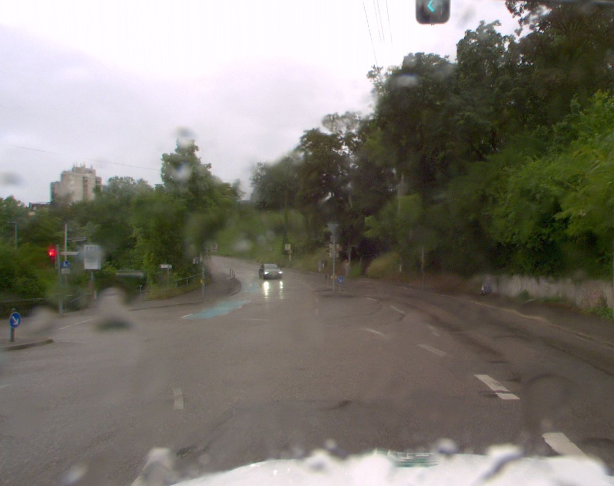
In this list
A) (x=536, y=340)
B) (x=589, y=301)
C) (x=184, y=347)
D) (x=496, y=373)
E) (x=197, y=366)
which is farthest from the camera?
(x=589, y=301)

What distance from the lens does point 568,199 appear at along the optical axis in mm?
14149

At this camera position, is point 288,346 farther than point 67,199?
No

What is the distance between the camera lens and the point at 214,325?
16020mm

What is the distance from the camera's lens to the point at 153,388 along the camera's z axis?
23.9ft

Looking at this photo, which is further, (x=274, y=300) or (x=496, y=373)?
(x=274, y=300)

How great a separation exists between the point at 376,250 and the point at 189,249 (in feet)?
77.9

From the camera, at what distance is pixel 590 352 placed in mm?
8293

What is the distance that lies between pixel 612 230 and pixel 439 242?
53.6 feet

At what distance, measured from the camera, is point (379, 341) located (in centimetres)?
1051

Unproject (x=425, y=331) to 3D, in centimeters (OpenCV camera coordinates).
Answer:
(322, 233, 1218)

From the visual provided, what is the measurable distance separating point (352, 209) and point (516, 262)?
3018 cm

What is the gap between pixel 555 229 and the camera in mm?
16962

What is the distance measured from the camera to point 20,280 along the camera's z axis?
26822mm

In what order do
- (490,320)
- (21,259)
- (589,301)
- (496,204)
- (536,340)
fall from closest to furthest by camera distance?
(536,340)
(490,320)
(589,301)
(496,204)
(21,259)

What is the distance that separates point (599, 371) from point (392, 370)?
132 inches

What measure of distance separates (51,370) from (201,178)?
3087 centimetres

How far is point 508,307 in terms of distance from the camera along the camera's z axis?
17.1 metres

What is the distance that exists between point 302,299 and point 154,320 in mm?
8342

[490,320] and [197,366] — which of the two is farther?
[490,320]

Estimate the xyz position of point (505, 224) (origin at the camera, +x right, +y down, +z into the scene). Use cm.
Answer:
(852, -83, 1901)

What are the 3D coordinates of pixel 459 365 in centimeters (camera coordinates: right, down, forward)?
(260, 204, 754)

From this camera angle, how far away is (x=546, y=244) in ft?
58.7
